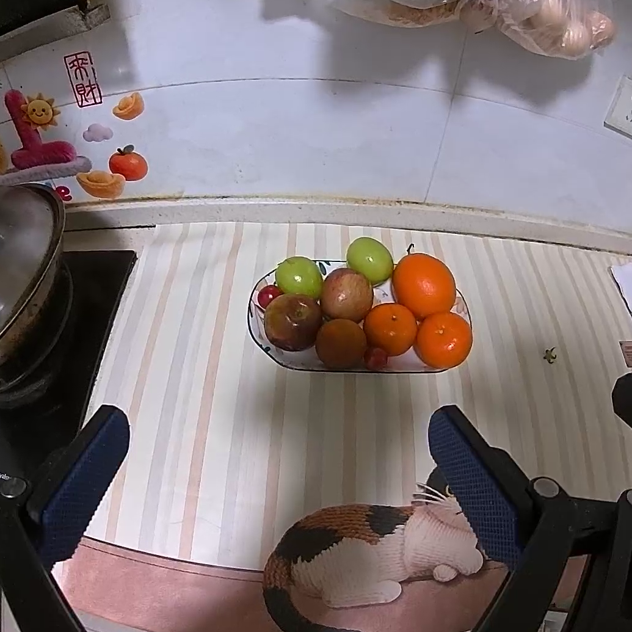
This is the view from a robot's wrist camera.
* **required jaw opening for the brown fruit at [340, 344]:** 0.054 meters.
* **camera-to-white oval fruit plate at [257, 333] distance:** 0.424 meters.
* **the brown fruit at [340, 344] z-depth:** 0.377 meters.
